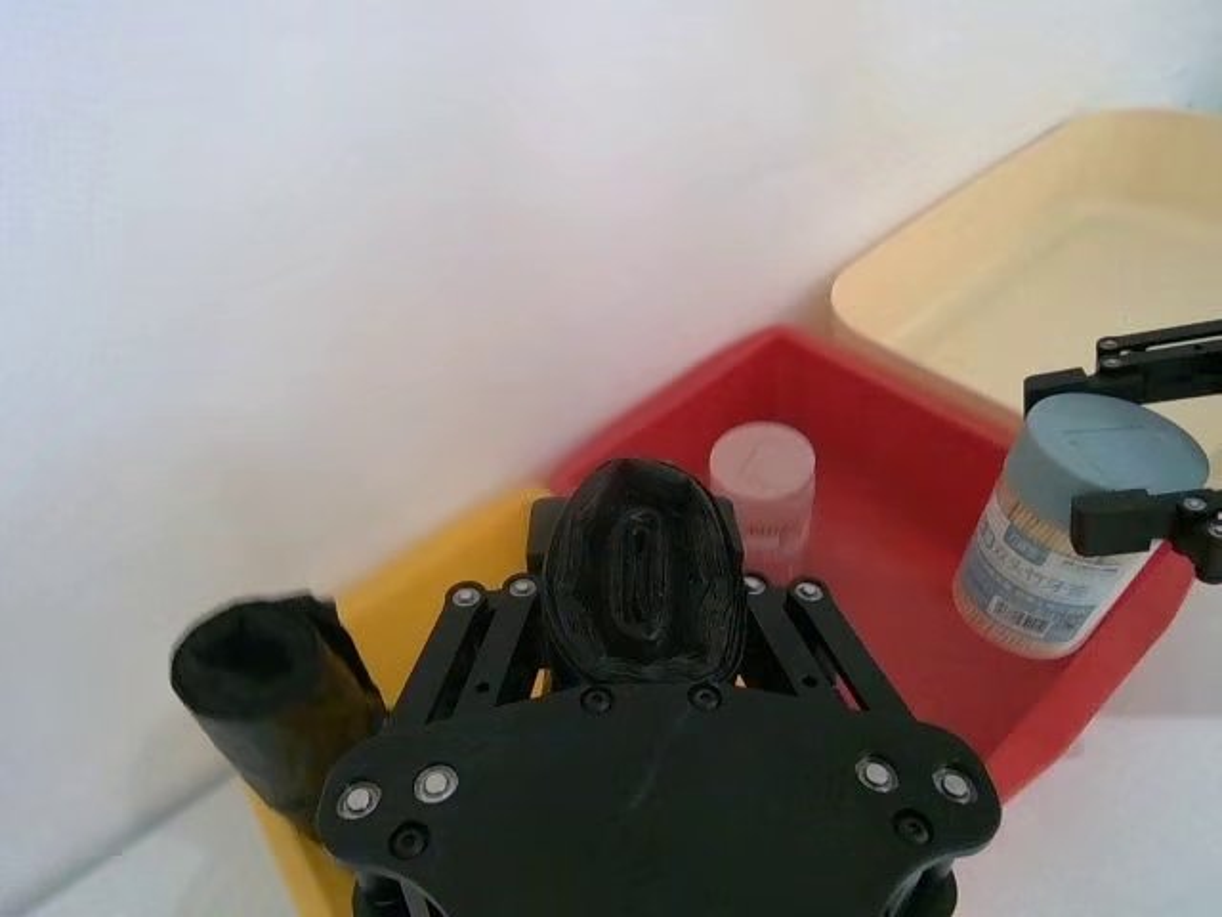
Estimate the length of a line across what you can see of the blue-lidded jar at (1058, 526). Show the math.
True span ≈ 9.8 cm
Opposite edges: (981, 634), (1144, 408)
Span in the image = sqrt((1144 - 981)^2 + (634 - 408)^2) = 279 px
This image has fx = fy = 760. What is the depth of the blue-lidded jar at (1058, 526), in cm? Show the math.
Distance = focal length * true span / span in the image = 760 * 9.8 / 279 = 26.7 cm
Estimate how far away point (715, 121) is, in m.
0.37
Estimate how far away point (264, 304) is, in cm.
28.8
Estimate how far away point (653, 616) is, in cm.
14.9
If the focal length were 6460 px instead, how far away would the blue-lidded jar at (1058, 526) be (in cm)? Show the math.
Distance = focal length * true span / span in the image = 6460 * 9.8 / 279 = 226.9 cm
